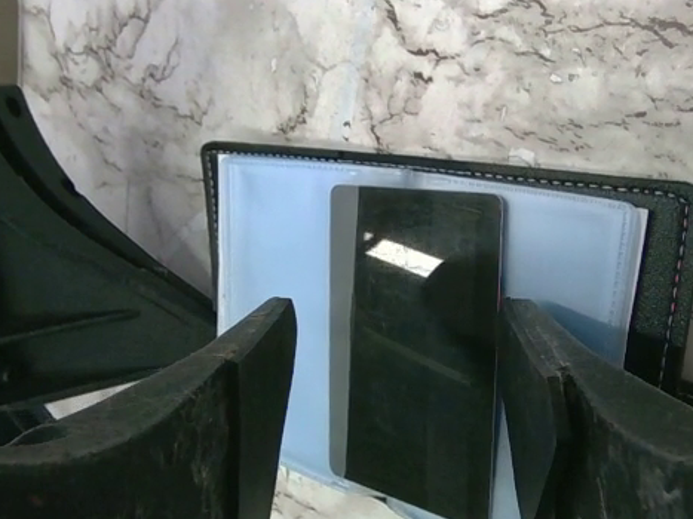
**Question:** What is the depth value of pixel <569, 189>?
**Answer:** 5.5 in

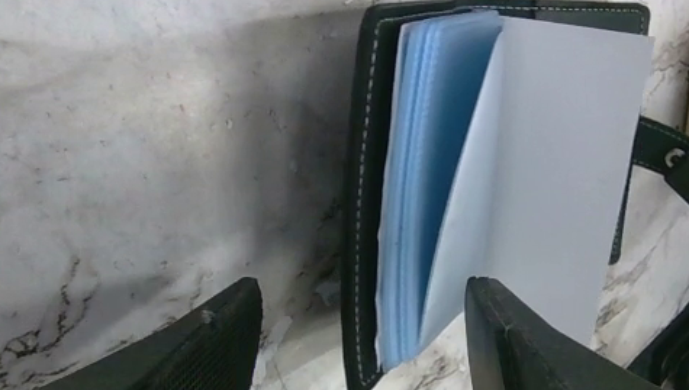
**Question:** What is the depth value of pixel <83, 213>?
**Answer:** 5.5 in

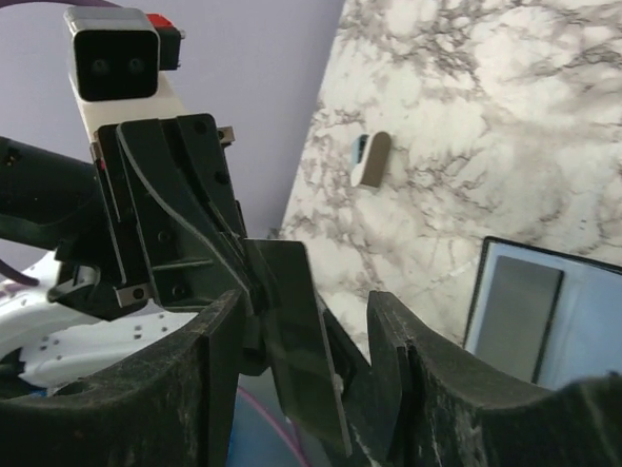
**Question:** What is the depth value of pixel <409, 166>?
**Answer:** 17.8 in

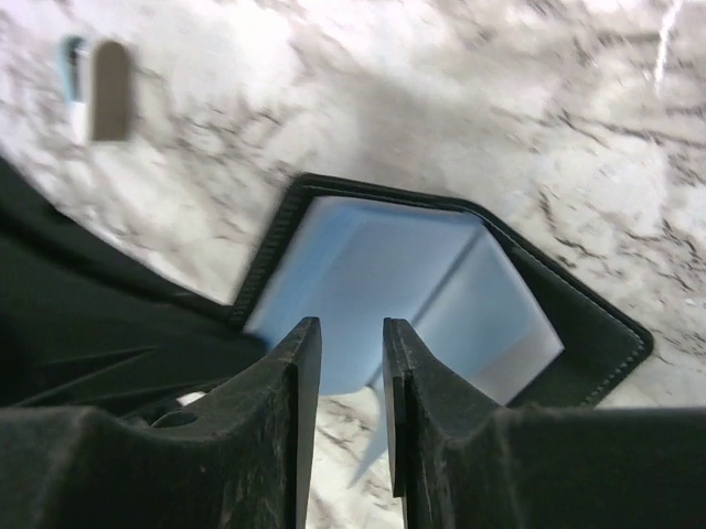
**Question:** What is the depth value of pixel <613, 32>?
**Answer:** 5.6 in

